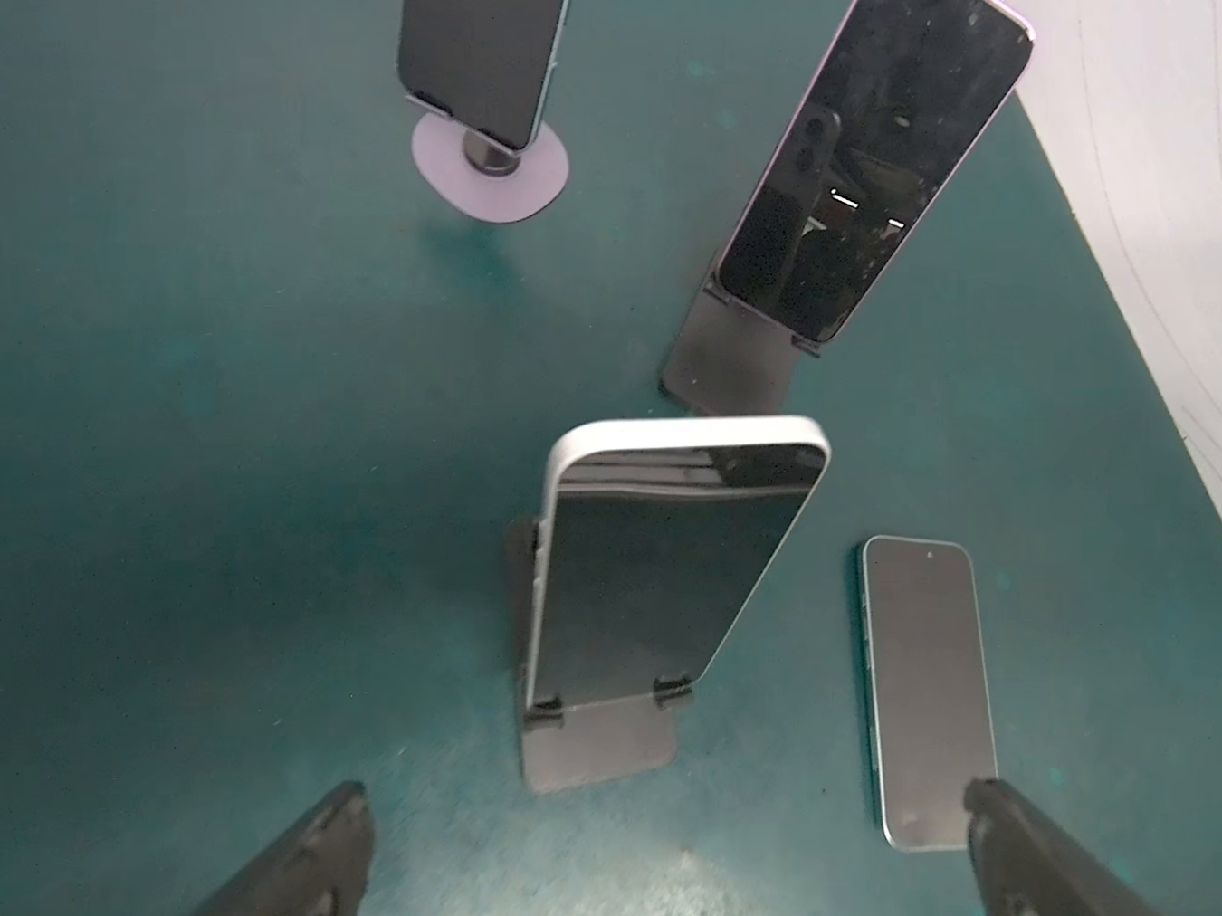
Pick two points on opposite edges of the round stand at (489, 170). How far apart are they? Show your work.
Physical size ≈ 8.4 cm
Opposite edges: (416, 164), (566, 178)
Size in pixels = sqrt((566 - 416)^2 + (178 - 164)^2) = 151 px
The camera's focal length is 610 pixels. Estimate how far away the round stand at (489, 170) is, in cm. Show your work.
Depth = focal length * physical size / size in pixels = 610 * 8.4 / 151 = 33.9 cm
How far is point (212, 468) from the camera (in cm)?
26.8
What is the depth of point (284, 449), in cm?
27.9
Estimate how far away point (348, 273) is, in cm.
31.3
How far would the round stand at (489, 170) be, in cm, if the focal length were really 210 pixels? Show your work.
Depth = focal length * physical size / size in pixels = 210 * 8.4 / 151 = 11.7 cm
